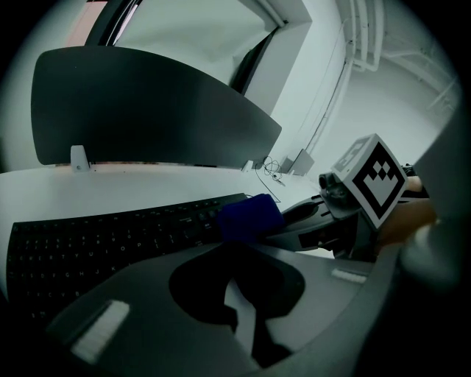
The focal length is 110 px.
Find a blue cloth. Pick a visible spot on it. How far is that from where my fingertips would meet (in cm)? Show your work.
Where the fingertips would meet: pixel (241, 238), depth ≈ 11.0 cm
Blue cloth: pixel (254, 216), depth ≈ 14.3 cm
Ahead = object depth − fingertip depth = 14.3 − 11.0 = 3.3 cm
Right of the fingertips ≈ 1.9 cm
Down from the fingertips ≈ -1.5 cm
Straight-line distance = √(ahead² + right² + down²) = √(3.3² + 1.9² + (-1.5)²) = 4.1 cm
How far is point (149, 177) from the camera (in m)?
0.222
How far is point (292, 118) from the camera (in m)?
0.621
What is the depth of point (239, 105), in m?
0.284
